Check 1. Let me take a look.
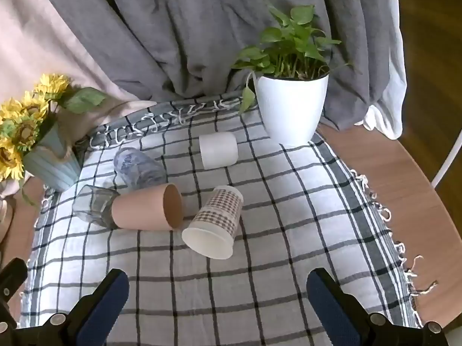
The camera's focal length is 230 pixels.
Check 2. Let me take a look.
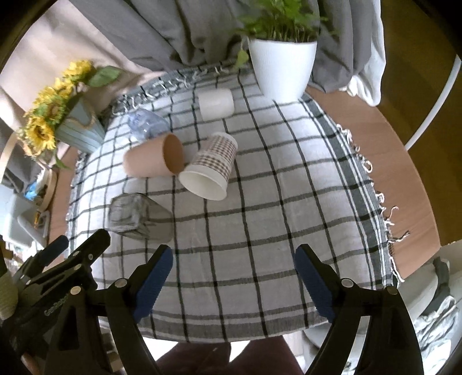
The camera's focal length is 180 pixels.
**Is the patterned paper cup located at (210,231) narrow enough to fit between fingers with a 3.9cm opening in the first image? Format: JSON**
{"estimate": false}

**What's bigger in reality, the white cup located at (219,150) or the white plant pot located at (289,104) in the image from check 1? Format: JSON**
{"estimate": "white plant pot"}

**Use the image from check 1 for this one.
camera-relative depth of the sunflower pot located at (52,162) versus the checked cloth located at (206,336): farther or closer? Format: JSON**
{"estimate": "farther"}

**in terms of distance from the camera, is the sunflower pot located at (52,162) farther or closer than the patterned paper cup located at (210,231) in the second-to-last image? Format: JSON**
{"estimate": "farther"}

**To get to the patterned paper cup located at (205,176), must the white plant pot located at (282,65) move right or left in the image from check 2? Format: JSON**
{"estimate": "left"}

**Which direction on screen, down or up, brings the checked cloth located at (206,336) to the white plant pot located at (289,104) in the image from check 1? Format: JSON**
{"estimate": "up"}

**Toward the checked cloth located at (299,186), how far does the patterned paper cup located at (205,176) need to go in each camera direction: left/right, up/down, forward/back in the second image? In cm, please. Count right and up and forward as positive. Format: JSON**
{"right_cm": 14.2, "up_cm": -1.2, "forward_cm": 2.8}

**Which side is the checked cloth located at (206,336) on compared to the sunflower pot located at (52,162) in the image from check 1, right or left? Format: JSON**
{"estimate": "right"}

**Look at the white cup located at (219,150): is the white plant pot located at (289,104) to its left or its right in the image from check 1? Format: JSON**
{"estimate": "right"}

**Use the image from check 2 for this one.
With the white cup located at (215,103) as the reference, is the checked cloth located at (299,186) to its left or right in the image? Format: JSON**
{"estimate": "right"}

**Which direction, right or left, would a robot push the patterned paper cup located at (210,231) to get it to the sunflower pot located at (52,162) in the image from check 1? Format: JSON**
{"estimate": "left"}

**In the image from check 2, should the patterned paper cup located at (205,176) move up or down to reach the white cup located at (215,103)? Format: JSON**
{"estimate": "up"}

